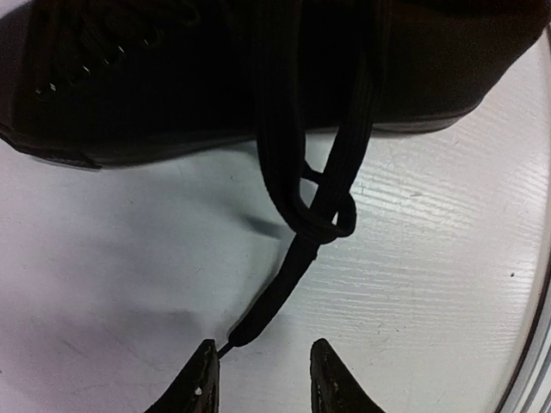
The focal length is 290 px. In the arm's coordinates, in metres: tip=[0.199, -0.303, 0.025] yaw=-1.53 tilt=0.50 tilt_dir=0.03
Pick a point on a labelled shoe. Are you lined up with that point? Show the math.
Labelled shoe: at (112, 82)
Going straight down, the gripper lands at: (269, 325)
Error right in the picture: about -0.051 m
Error up in the picture: about 0.091 m
Picture right, in the arm's axes = (cos(yaw), sin(yaw)) = (cos(-1.53), sin(-1.53)) = (0.041, -0.999)
Picture up, in the arm's axes = (-sin(yaw), cos(yaw)) = (0.999, 0.041)
Move = error right * picture right + error up * picture up = -0.051 * (0.041, -0.999) + 0.091 * (0.999, 0.041) = (0.089, 0.055) m
Goal = tip + move = (0.199, -0.303) + (0.089, 0.055) = (0.288, -0.248) m
Distance to move = sqrt(0.089^2 + 0.055^2) = 0.105 m
Lined up (within 0.02 m)? 0.105 >= 0.02, so no
